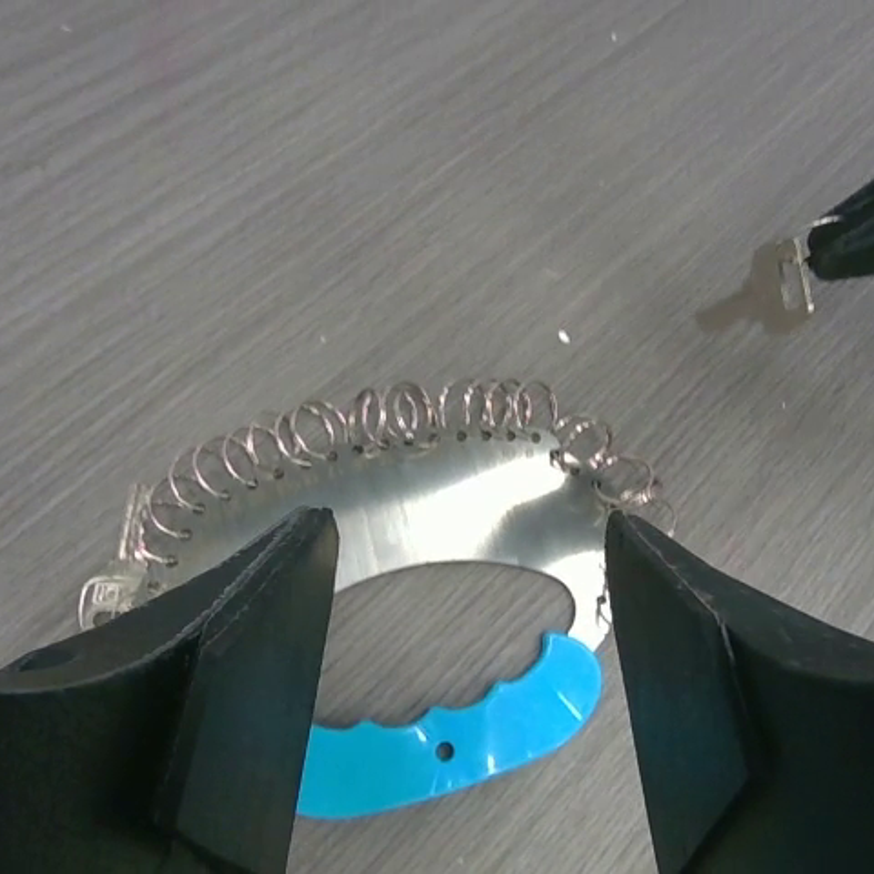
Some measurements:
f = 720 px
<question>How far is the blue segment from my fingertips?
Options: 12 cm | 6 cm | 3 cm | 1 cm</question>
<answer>12 cm</answer>
